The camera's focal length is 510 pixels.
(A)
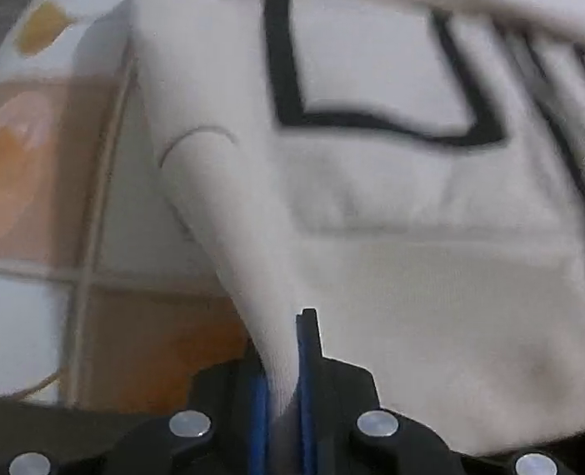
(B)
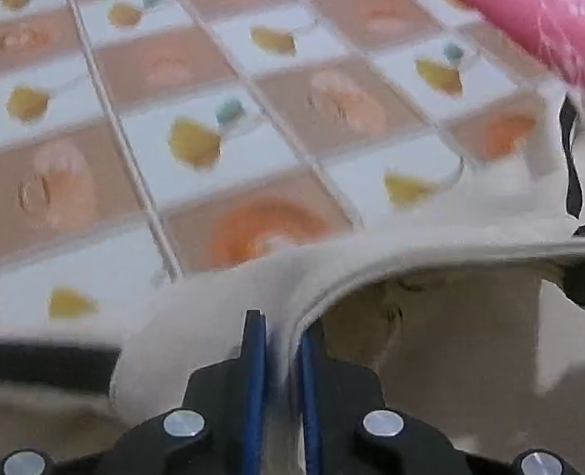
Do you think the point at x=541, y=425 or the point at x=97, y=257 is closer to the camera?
The point at x=541, y=425
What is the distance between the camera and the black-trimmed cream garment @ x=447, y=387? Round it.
21 centimeters
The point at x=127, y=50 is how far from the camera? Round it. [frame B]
38 centimeters
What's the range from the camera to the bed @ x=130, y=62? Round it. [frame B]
37 centimeters
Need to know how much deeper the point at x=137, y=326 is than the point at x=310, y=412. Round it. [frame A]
8 centimeters
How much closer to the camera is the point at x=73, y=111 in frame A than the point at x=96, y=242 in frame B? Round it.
6 centimeters
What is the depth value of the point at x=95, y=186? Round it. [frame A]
19 centimeters
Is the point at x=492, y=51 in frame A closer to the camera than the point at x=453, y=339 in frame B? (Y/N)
N
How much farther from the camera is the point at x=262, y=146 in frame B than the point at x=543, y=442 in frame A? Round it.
14 centimeters
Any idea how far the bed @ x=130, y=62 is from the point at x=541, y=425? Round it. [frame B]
37 centimeters
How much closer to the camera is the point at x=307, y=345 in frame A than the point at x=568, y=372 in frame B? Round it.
11 centimeters
